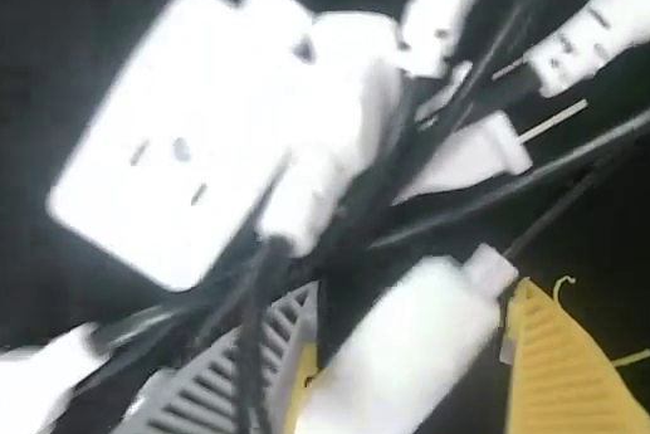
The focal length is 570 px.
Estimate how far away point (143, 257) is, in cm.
10.4
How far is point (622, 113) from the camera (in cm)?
11.0
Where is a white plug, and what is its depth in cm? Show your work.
Position in the image: (392, 379)
Edges: (357, 327), (442, 398)
Size in pixels = √((442 − 357)² + (398 − 327)²) = 111 px
Real size ≈ 2.1 cm
Distance from the camera = focal length × real size / size in pixels = 570 × 2.1 / 111 = 10.8 cm
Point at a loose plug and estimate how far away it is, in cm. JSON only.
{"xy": [474, 156], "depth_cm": 10.2}
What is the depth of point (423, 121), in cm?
10.2
